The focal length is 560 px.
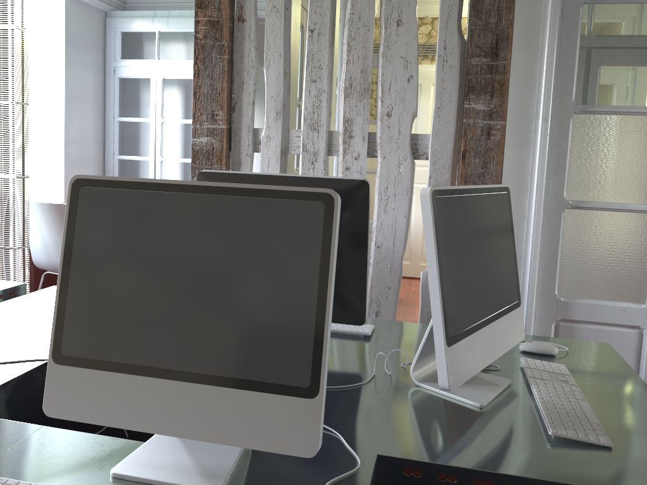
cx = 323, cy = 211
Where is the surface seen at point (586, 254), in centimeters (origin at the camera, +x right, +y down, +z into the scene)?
(115, 19, 245)

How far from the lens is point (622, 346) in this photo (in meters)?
2.45

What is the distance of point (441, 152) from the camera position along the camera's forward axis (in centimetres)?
253

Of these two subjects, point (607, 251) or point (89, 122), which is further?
point (89, 122)

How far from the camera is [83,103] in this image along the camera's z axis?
19.7 ft

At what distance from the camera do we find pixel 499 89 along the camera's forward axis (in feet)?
7.92

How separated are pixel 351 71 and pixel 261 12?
3.96 meters

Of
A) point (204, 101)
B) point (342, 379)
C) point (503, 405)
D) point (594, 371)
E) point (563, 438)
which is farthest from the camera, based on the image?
point (204, 101)

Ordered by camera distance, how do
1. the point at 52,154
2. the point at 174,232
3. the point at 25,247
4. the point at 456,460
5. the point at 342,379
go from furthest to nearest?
the point at 52,154 > the point at 25,247 > the point at 342,379 > the point at 456,460 > the point at 174,232

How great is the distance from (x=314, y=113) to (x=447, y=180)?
688 millimetres

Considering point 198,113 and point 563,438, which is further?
point 198,113

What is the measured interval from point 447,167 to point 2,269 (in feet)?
8.12

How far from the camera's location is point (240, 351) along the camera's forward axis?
0.89 m

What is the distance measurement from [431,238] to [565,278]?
5.30 ft

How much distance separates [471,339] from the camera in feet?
4.02

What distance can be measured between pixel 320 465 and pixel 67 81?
18.7 feet

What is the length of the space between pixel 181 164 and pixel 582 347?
5583 mm

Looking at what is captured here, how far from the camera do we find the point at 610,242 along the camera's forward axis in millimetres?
2429

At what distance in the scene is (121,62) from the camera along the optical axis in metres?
6.26

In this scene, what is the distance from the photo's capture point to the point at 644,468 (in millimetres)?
1014

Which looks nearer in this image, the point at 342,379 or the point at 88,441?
the point at 88,441

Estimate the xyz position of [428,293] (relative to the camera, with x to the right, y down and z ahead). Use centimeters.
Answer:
(49, 38, 260)

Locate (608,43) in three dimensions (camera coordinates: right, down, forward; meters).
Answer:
(1.20, -0.71, 2.36)
